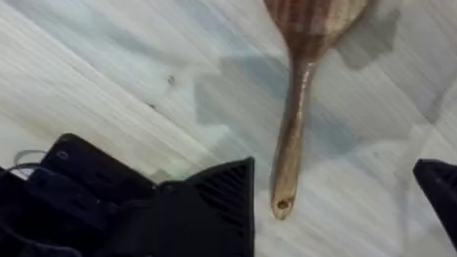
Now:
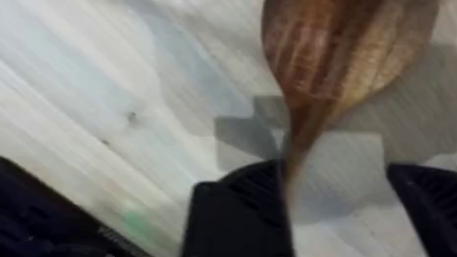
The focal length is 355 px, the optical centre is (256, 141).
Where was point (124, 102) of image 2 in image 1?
[164, 69]
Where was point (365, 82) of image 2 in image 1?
[342, 16]
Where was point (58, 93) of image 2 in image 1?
[114, 70]
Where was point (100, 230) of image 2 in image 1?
[153, 188]
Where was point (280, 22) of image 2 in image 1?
out of view
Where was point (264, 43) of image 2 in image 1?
out of view
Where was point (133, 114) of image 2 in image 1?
[171, 77]
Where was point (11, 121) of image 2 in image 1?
[78, 100]
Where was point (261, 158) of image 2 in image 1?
[273, 98]
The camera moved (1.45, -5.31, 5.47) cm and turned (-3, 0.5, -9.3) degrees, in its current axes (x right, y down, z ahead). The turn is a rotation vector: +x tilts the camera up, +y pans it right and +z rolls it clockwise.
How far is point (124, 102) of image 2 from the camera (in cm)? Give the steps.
In image 1: (164, 69)
Lens distortion: small
Without the rotation = (164, 69) rotated by (3, -0.5, 9.3) degrees = (174, 35)
Parallax in y = 35 - 102 = -67 px
Pixels from centre = 35 - 141 = -106 px
Depth = (focal length · move down - pixels from centre · move ahead) / parallax = (355 · (-5.31) - (-106) · 5.47) / (-67) = (-1885.05 - (-579.82)) / (-67) = -1305.23 / (-67) = 19.5 cm
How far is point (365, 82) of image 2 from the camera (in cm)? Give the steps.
In image 1: (342, 16)
Lens distortion: small
Without the rotation = (342, 16) rotated by (3, -0.5, 9.3) degrees = (361, 11)
Parallax in y = 11 - 82 = -71 px
Pixels from centre = 11 - 141 = -130 px
Depth = (focal length · move down - pixels from centre · move ahead) / parallax = (355 · (-5.31) - (-130) · 5.47) / (-71) = (-1885.05 - (-711.1)) / (-71) = -1173.95 / (-71) = 16.5 cm
